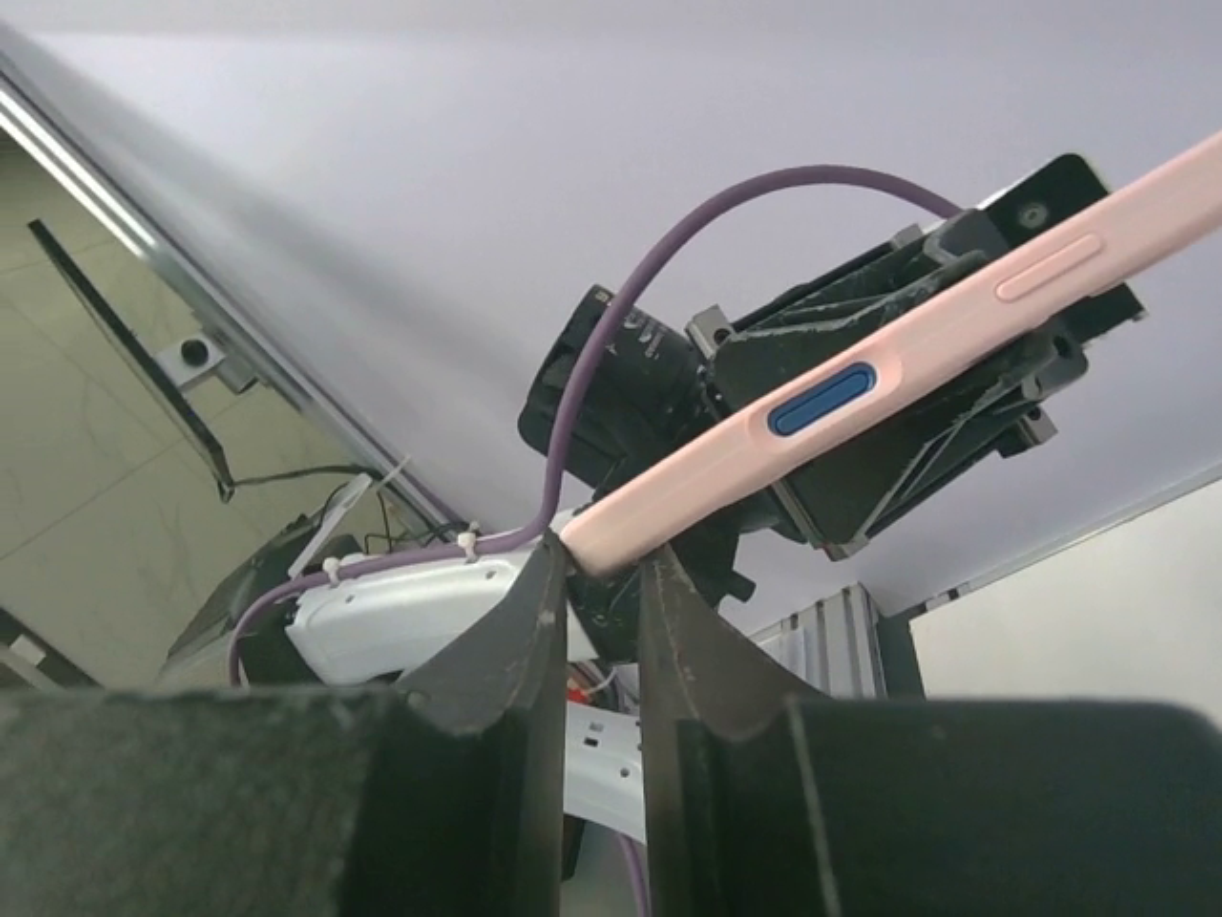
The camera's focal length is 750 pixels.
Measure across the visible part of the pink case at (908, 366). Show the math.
Actual span ≈ 1.4 cm
Edge pixels: (886, 328), (924, 394)
Apparent span = √((924 - 886)² + (394 - 328)²) = 76 px
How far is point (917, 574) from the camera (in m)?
0.699
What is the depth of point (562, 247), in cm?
60.9
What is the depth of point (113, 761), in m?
0.032
